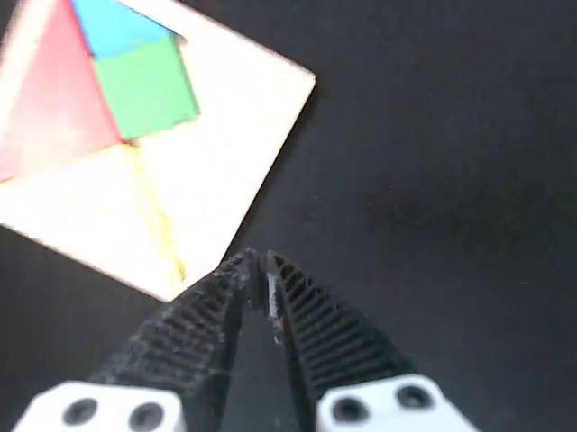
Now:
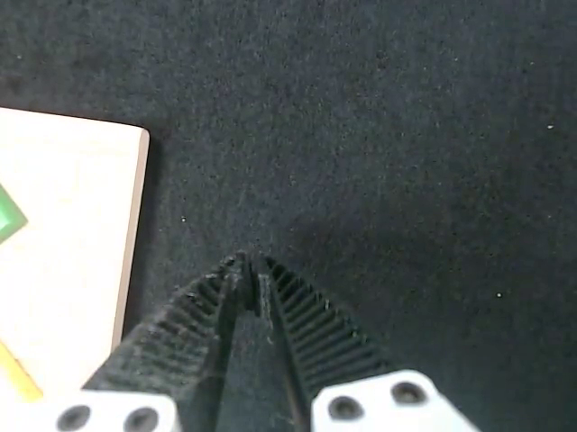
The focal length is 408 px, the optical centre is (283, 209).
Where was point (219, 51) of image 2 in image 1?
[395, 31]
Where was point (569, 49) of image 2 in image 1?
out of view
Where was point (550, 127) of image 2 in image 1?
out of view
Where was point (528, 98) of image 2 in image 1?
out of view
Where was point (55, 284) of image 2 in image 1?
[207, 170]
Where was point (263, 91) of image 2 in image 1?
[417, 76]
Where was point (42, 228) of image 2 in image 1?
[210, 124]
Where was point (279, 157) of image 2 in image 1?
[408, 132]
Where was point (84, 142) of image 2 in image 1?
[264, 68]
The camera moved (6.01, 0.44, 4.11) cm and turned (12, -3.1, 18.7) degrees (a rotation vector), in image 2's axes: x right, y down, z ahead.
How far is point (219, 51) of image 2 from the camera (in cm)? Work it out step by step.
Same point in image 1: (395, 31)
Lens distortion: small
With the camera's turn undone = (395, 31) rotated by (-12, 3.1, -18.7) degrees = (363, 95)
Parallax in x = 363 - 219 = 144 px
Pixels from centre = 363 - 283 = 80 px
Depth = (focal length * move right - pixels from centre * move ahead) / parallax = (408 * 6.01 - 80 * 4.11) / 144 = (2452.08 - 328.8) / 144 = 2123.28 / 144 = 14.7 cm
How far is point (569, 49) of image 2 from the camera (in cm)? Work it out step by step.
Same point in image 1: out of view, so can't triangulate
Depth ≈ 14.5 cm
